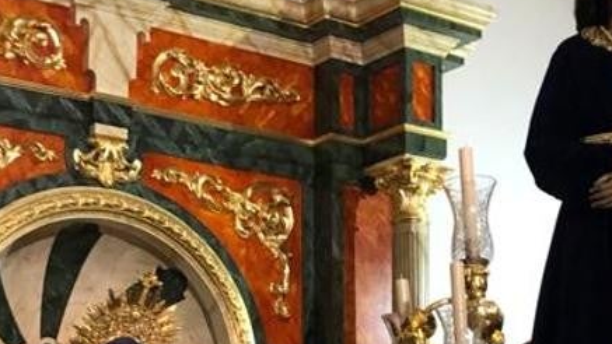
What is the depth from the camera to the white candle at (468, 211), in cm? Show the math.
Edges: (465, 146), (473, 261)
Physical size across the line of sight ≈ 28.3 cm
Apparent size = √((473 − 465)² + (261 − 146)²) = 115 px
Focal length ≈ 1660 px
Distance from the camera = focal length × physical size / apparent size = 1660 × 28.3 / 115 = 408.5 cm
